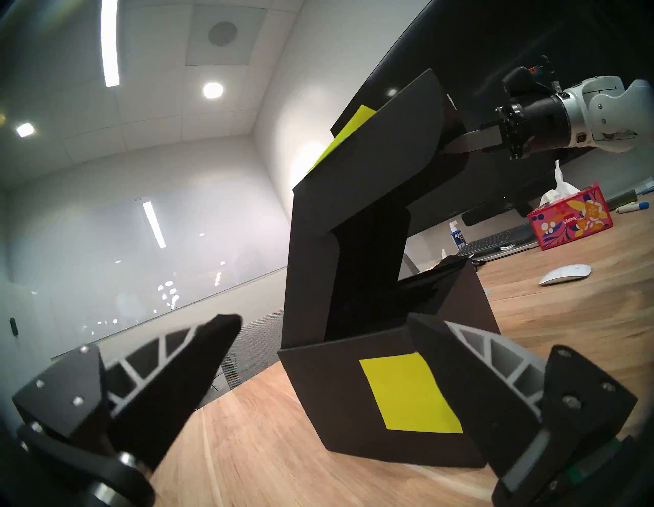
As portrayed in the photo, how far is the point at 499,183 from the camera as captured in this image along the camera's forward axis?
40.54 inches

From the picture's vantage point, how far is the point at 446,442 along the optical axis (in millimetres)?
190

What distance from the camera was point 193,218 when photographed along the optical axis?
2.534 meters

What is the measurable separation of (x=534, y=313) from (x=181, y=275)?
264.9 cm

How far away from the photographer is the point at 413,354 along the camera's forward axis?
0.614 feet

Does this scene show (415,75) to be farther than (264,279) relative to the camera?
No

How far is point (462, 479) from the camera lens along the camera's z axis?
0.583 feet

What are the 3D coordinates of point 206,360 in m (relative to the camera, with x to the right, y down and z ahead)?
(-0.041, 0.037, 0.080)

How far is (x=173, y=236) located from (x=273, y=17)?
2211mm

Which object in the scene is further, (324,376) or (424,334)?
(324,376)

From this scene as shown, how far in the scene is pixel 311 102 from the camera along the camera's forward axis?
202.7cm

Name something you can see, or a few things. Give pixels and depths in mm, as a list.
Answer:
- yellow sticky note (410, 393): 198 mm

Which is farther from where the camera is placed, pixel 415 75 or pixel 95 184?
pixel 95 184

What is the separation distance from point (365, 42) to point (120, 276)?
9.080 feet

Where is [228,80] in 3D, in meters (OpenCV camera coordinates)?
(-0.946, -1.664, 2.194)

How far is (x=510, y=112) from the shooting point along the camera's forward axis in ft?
0.899

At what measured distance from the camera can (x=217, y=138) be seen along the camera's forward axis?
9.534 ft

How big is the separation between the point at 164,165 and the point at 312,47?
195.7 centimetres
